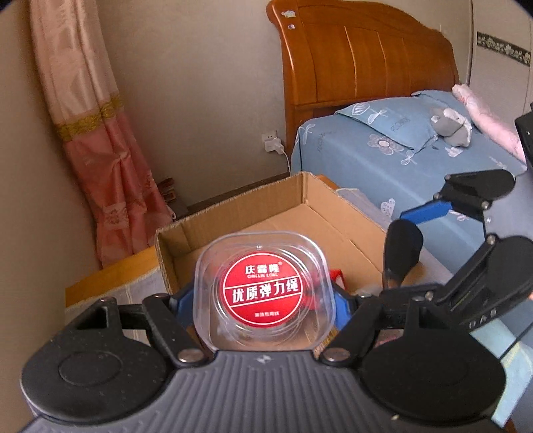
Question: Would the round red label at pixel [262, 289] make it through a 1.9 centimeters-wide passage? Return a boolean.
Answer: false

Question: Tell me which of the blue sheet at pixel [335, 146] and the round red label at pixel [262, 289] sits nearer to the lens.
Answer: the round red label

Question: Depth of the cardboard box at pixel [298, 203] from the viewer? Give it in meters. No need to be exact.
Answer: 0.40 meters

